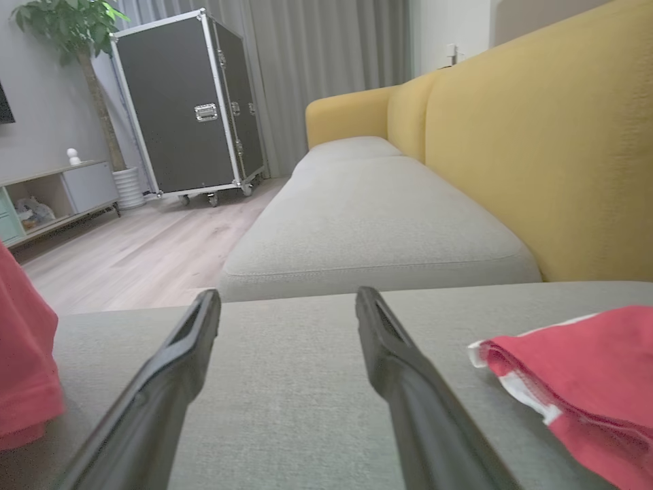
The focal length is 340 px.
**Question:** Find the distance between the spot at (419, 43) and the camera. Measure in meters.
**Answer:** 2.903 m

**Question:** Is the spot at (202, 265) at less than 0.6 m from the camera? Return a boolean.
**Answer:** false

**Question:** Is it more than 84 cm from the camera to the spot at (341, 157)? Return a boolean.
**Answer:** true

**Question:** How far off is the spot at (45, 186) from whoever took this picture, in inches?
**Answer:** 87.6 in

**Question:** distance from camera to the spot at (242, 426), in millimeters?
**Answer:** 220 mm

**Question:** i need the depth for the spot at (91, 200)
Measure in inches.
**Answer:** 96.0 in

